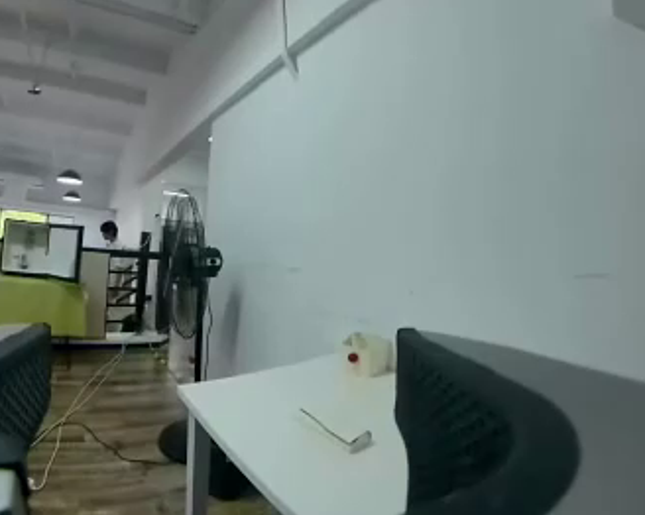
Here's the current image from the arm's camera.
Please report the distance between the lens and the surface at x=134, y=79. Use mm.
3213 mm
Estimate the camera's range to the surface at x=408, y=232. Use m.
1.020 m
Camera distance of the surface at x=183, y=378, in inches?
96.5 in
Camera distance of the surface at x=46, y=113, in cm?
315.6 cm
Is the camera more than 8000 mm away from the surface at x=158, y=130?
No
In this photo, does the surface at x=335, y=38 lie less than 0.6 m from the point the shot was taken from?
No
